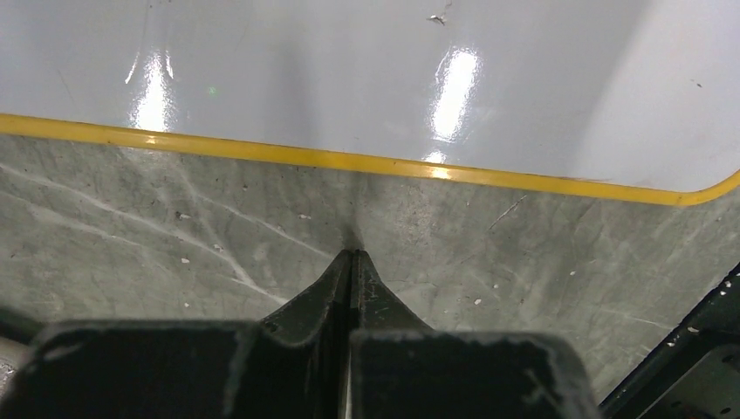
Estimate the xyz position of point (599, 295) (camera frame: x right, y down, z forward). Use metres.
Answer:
(0.111, 0.040, 0.179)

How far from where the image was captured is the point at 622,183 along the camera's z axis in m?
0.147

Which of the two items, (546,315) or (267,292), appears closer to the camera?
(267,292)

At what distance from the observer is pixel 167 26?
0.343 feet

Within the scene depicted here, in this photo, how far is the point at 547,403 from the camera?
0.030m

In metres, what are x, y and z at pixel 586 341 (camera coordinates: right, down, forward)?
(0.115, 0.068, 0.196)

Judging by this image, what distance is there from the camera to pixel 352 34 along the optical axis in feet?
0.362

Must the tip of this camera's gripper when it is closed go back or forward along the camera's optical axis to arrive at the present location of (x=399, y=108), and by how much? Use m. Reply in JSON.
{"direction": "back", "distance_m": 0.026}

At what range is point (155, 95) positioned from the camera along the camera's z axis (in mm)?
113

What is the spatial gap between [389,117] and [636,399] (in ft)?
0.768

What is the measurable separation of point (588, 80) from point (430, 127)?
0.180ft

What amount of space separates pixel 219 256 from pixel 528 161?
4.80 inches

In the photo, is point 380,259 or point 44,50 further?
point 380,259

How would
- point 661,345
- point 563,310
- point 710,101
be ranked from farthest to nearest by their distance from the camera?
point 661,345
point 563,310
point 710,101

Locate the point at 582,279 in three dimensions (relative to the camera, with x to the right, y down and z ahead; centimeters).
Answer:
(9.9, 3.1, 17.3)

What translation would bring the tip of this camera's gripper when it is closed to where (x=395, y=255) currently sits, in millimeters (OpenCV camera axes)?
(17, 0, 5)

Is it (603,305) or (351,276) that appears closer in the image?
(351,276)

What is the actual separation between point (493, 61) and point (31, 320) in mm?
202

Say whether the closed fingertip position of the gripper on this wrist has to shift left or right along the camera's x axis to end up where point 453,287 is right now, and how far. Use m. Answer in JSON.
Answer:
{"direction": "right", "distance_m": 0.043}

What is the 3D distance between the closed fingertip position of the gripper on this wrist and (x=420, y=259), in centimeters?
2.8

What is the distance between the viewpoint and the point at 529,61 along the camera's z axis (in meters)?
0.120

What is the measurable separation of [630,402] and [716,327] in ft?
0.219

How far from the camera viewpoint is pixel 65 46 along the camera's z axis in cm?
10.4

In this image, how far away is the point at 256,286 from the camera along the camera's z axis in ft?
0.506

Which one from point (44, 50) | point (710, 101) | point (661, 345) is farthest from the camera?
point (661, 345)

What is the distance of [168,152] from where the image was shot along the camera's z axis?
12.3 centimetres

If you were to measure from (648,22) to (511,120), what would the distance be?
50 mm
